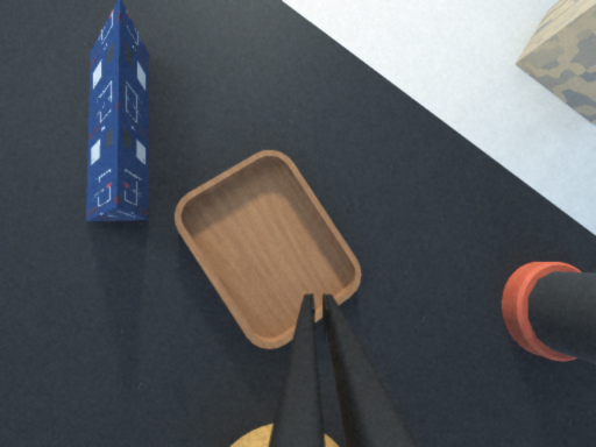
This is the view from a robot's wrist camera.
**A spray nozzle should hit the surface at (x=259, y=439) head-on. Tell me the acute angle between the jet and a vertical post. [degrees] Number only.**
89

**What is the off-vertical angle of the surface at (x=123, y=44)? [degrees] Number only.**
3

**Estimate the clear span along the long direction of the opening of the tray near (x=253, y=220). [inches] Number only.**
5

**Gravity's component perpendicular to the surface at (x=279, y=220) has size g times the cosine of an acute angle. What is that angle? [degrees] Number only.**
0

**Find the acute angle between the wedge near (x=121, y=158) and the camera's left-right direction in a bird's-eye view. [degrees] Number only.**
87

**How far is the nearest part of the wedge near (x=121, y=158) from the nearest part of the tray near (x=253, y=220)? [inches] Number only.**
1

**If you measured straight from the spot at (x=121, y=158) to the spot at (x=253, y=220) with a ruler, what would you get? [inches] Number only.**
4

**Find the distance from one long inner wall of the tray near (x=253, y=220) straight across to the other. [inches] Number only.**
4

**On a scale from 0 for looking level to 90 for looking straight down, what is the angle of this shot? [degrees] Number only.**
79

